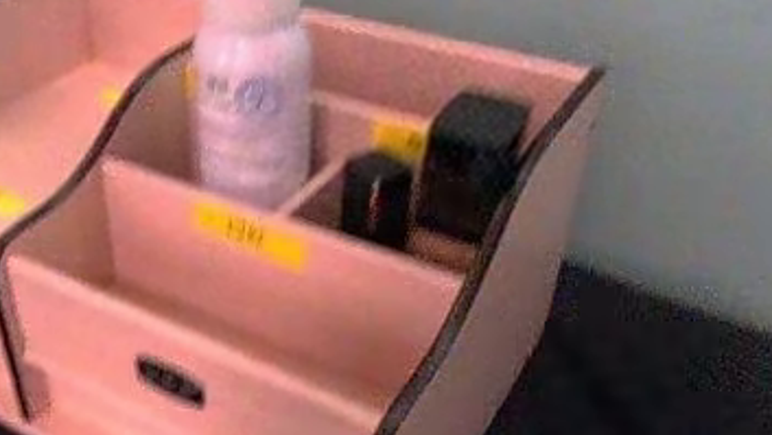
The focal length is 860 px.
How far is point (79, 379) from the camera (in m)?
0.338
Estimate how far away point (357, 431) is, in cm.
25.9
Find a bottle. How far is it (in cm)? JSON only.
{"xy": [252, 62], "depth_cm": 30.3}
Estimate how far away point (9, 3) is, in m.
0.422
